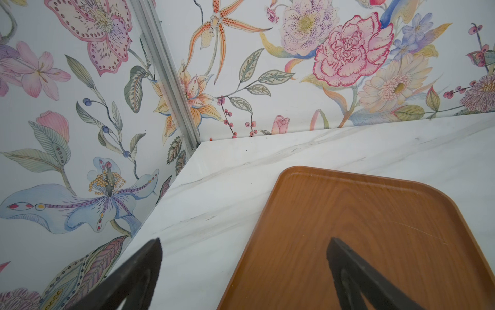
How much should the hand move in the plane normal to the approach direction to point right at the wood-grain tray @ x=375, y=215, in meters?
It's 0.175m right and 0.088m down in the gripper's frame.
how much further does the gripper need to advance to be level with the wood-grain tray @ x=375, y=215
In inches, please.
4.3in from the fingertips.
